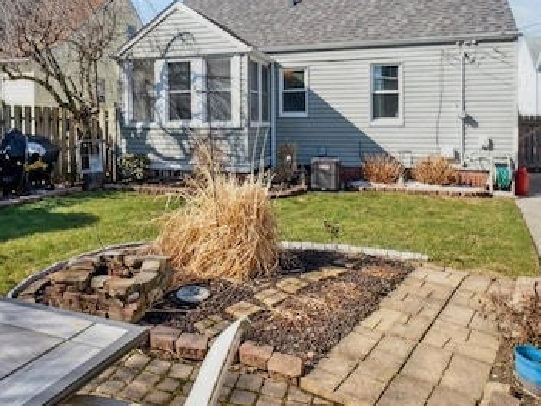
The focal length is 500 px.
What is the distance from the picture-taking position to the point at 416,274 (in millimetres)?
5007

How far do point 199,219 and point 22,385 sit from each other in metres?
3.13

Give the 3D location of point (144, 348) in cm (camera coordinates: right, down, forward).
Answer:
(-85, 97, 333)

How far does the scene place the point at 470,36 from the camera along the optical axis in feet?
39.4

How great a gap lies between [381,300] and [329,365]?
125 cm

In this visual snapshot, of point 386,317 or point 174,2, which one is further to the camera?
point 174,2

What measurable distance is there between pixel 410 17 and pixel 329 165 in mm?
4771

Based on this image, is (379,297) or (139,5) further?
(139,5)

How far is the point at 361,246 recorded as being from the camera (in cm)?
602

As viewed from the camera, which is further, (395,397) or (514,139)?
(514,139)

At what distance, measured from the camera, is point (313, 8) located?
14.0 m

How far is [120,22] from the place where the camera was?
15.9m

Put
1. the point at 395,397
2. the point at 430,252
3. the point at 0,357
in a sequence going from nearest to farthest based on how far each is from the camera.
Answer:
1. the point at 0,357
2. the point at 395,397
3. the point at 430,252

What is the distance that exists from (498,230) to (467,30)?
21.7 feet

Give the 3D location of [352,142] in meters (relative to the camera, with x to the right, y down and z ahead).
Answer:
(2.04, -1.57, 13.11)

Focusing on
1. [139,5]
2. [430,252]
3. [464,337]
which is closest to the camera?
[464,337]

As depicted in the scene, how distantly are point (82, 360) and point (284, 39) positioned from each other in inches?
503

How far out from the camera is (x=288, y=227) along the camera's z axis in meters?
7.07

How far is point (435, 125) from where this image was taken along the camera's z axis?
12.6 m

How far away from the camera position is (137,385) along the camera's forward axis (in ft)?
9.47

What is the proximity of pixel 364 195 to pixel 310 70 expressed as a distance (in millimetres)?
4359

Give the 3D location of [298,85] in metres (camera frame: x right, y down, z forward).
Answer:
(0.71, -3.17, 13.47)

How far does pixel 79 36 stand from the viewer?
11.1 metres
